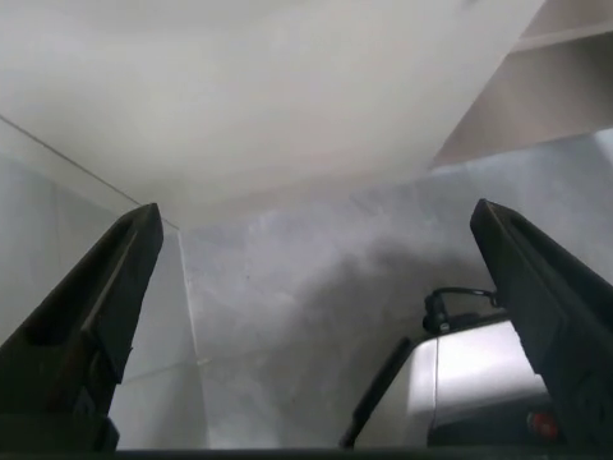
(1) distance camera the point at 300,299
Solution: 73.4 centimeters
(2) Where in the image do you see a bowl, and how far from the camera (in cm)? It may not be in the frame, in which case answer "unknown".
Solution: unknown
(3) Tell me the distance between the camera and the point at 261,248.
Solution: 74.6 centimeters
(4) Can you see a grey floor? True or false?
Solution: true
